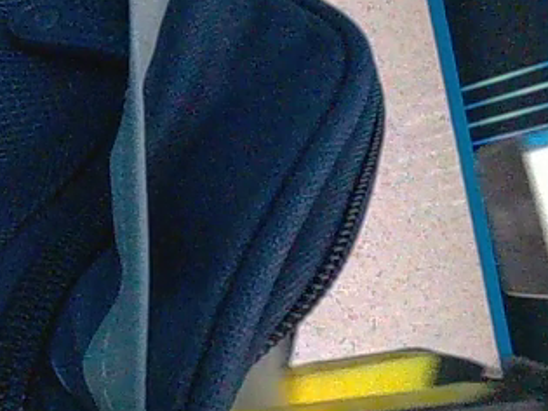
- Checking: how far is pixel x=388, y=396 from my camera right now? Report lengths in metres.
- ~0.151 meters
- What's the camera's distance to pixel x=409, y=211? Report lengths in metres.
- ~0.581 meters
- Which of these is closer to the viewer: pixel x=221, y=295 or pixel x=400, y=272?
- pixel x=221, y=295
